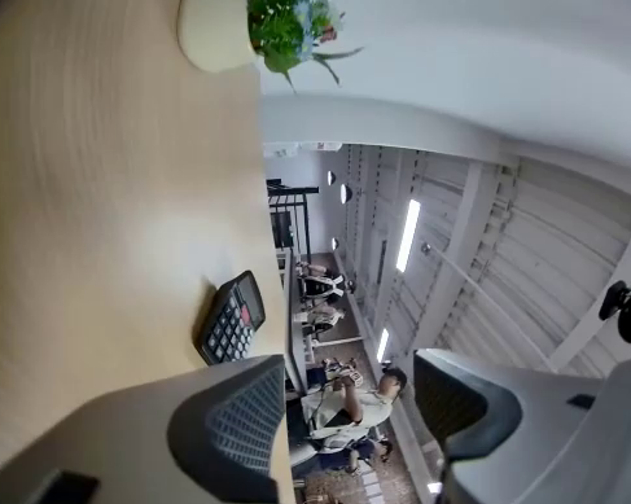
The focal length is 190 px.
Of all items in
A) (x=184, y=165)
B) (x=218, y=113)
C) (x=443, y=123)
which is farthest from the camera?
(x=443, y=123)

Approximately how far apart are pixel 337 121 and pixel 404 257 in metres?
2.517

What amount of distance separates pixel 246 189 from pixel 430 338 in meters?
3.686

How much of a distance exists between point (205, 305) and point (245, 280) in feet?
0.248

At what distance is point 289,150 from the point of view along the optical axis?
6.350 ft

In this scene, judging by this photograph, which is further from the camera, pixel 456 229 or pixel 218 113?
pixel 456 229

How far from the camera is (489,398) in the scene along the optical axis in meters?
0.045

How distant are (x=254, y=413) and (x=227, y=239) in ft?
1.023

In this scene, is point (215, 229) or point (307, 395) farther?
point (307, 395)

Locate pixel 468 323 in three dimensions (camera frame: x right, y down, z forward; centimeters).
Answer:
(217.8, 104.6, 217.4)

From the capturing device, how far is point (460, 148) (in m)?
1.154

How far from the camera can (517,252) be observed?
4.572ft

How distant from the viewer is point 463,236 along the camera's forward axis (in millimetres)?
1904

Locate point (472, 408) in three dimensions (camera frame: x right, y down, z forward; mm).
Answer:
(63, 67, 51)

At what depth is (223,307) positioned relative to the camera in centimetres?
24.5

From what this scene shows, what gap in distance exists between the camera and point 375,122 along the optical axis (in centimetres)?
106.5

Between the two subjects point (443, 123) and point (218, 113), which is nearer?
point (218, 113)

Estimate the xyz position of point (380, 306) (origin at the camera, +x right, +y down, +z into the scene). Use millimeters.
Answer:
(1517, 1302, 4312)

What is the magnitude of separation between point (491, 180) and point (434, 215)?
1.352m

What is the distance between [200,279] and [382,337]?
4.746 meters

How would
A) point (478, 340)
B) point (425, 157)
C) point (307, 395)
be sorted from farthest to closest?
point (425, 157), point (478, 340), point (307, 395)

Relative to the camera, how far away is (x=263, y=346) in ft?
1.696

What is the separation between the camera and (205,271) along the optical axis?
256 millimetres
